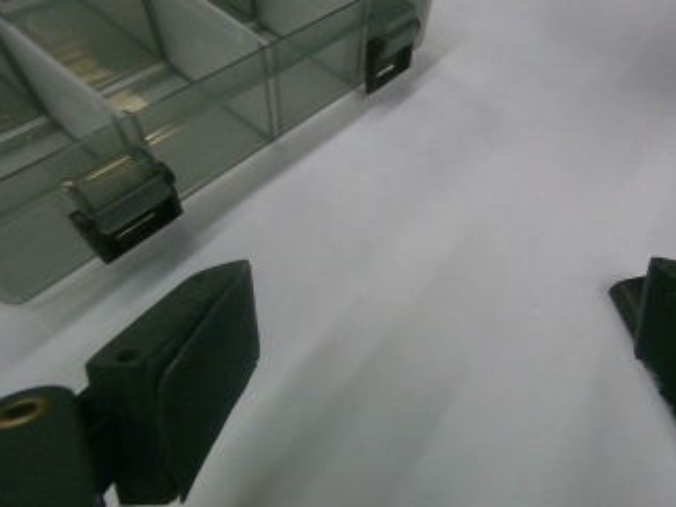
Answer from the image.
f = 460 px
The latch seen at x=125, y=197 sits 5 inches from the camera.
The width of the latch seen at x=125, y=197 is 1 inch.
